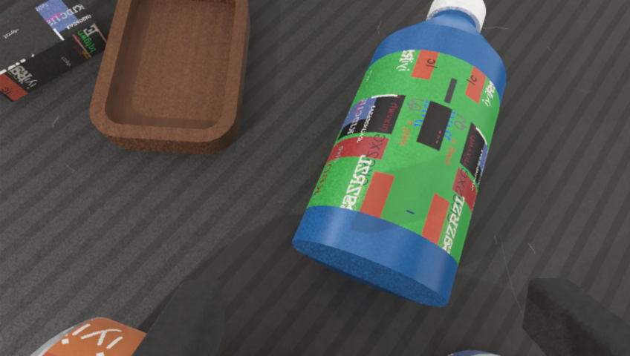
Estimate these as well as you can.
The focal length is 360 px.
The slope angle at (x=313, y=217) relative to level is 61 deg.
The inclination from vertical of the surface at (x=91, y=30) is 1 deg.
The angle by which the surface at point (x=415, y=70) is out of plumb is 66 deg.
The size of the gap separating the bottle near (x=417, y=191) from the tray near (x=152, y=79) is 0.06 meters.
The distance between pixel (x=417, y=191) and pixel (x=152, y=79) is 0.16 meters.
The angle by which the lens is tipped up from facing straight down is 20 deg.
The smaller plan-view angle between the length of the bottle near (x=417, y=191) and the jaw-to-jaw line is 67 deg.
